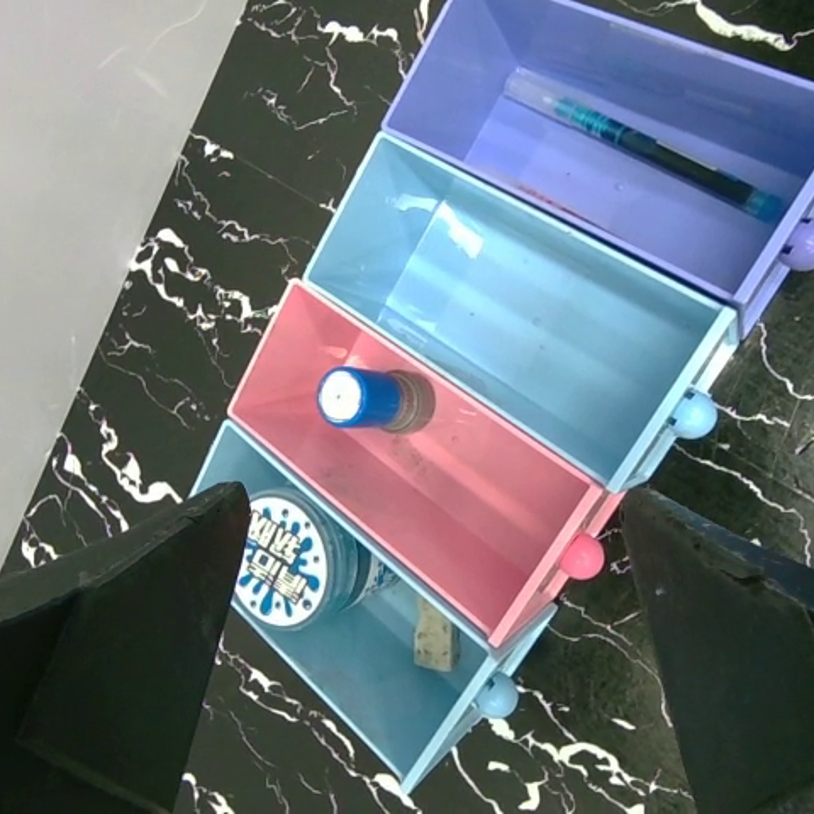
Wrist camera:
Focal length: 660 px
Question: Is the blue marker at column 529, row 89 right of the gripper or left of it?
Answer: right

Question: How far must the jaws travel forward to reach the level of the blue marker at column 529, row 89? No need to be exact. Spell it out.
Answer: twenty-five centimetres

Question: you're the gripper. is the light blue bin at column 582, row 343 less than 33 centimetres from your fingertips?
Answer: yep

